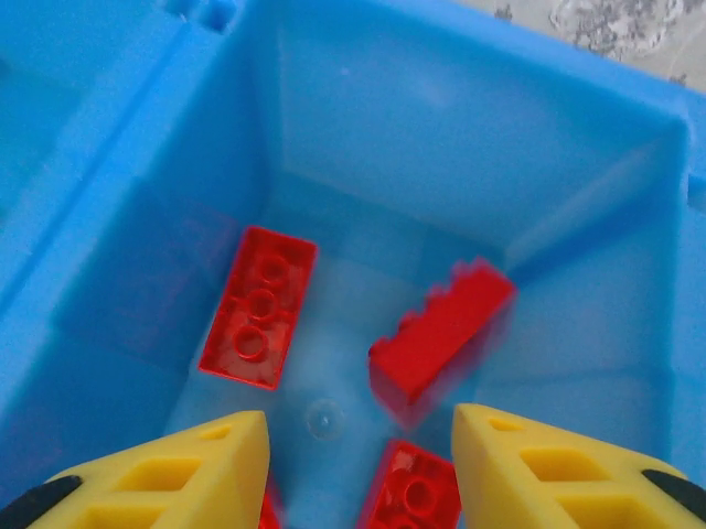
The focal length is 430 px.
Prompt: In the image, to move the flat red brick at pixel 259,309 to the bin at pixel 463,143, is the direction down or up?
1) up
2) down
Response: 1

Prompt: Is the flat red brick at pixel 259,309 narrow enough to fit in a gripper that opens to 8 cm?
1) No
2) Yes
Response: 2

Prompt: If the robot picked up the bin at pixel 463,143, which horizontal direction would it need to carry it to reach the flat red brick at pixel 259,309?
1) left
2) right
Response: 1

